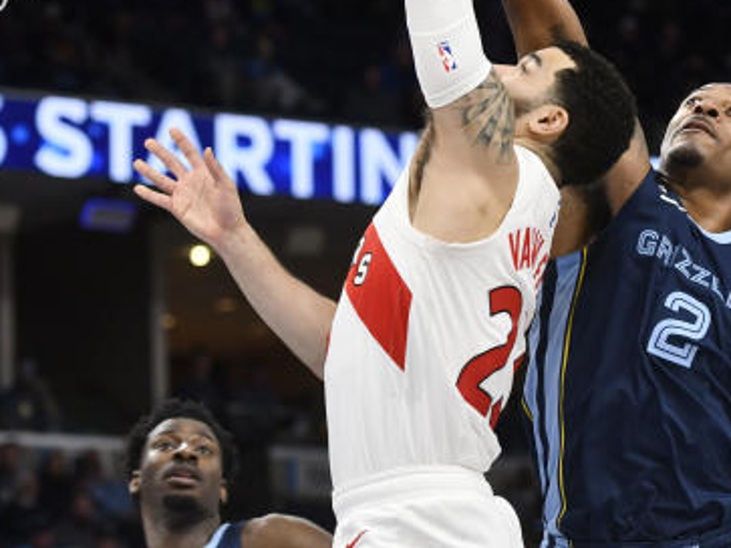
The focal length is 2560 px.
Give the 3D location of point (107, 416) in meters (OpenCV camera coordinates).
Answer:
(-2.17, 1.19, 21.83)

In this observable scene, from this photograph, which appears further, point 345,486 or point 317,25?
point 317,25

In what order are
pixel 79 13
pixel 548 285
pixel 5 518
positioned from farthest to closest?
pixel 79 13, pixel 5 518, pixel 548 285

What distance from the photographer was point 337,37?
2200 centimetres

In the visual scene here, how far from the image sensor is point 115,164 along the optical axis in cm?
1860

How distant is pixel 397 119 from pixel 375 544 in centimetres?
1625

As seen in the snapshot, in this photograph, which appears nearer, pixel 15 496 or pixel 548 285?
pixel 548 285

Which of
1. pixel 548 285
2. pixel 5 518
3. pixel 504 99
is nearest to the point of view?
pixel 504 99

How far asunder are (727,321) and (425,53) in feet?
3.94

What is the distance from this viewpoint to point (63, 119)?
18493 millimetres

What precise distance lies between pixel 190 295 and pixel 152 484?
19.2m

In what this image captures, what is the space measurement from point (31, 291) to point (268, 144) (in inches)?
175

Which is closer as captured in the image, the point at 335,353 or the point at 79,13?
the point at 335,353

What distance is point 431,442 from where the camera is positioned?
448 centimetres

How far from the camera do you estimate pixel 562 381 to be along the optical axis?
205 inches

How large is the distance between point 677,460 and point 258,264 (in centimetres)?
94

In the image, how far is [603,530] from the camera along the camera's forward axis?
5150 millimetres

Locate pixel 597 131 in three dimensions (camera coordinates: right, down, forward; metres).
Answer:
(0.43, -0.26, 4.77)

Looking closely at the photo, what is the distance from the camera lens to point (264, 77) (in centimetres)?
2032

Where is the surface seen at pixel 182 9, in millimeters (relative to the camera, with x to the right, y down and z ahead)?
(-1492, -2157, 20926)

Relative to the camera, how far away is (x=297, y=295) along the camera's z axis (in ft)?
16.3

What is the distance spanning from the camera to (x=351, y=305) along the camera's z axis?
4524 mm

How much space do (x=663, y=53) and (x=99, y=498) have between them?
831 cm
